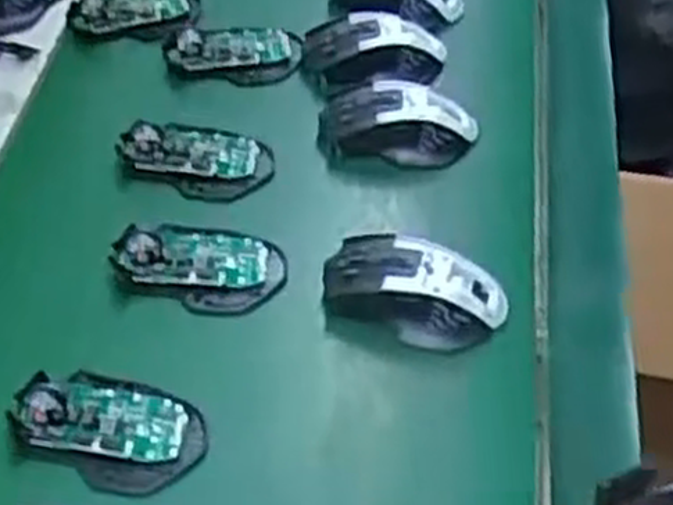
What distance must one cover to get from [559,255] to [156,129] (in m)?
0.306

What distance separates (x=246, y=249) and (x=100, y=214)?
0.116 metres

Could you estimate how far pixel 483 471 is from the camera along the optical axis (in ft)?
2.329

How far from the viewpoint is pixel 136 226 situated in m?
0.745

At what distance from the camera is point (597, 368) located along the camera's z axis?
0.712 meters

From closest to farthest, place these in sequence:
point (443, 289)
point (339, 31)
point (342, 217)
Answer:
1. point (443, 289)
2. point (342, 217)
3. point (339, 31)

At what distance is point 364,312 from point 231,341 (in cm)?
8.8

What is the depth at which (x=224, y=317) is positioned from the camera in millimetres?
721

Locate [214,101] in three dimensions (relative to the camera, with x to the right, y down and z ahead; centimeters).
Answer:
(-9.7, -12.0, 87.4)

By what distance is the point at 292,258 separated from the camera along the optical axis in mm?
750

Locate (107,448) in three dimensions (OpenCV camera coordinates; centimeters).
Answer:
(-13.3, 11.5, 63.6)

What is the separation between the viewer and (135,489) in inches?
24.98

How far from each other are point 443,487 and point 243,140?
297 mm

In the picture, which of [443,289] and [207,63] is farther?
[207,63]

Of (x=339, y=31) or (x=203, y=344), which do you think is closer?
(x=203, y=344)

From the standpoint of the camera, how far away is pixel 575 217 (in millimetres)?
779

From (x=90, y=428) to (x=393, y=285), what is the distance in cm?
20.5

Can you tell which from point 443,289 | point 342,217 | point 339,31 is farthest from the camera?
point 339,31

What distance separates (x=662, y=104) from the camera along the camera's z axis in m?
1.113

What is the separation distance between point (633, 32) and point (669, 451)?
1.261 feet

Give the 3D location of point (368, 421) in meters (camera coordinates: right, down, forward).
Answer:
(0.019, 0.107, 0.710)

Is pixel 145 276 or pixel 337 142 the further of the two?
pixel 337 142

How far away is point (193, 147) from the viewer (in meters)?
0.828
